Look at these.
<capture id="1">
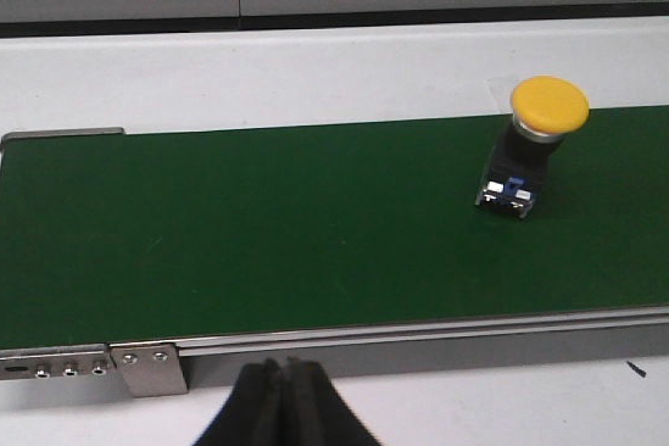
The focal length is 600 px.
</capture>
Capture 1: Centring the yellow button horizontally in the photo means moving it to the left.
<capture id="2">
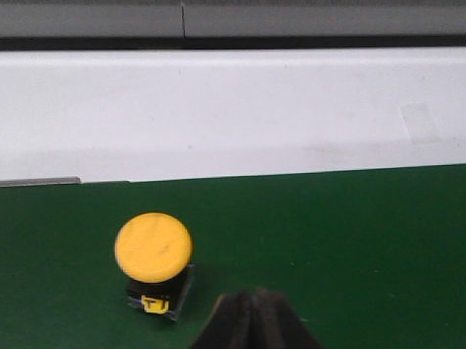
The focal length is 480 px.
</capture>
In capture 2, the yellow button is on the left.
